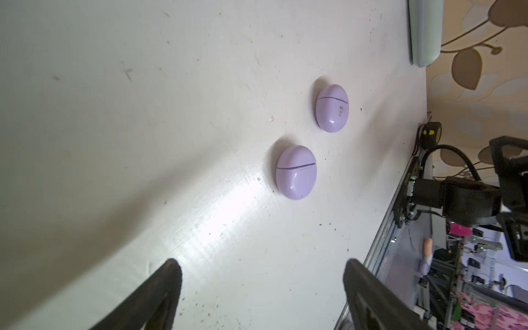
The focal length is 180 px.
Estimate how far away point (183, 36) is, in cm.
11.6
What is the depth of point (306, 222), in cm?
21.7
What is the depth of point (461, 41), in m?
0.493
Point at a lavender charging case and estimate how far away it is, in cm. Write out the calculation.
Location: (296, 172)
Opposite edges: (296, 145), (296, 199)
Size in the image = 199 - 145 = 54 px
True size ~ 4.7 cm
Depth = focal length * true size / size in the image = 180 * 4.7 / 54 = 15.7 cm
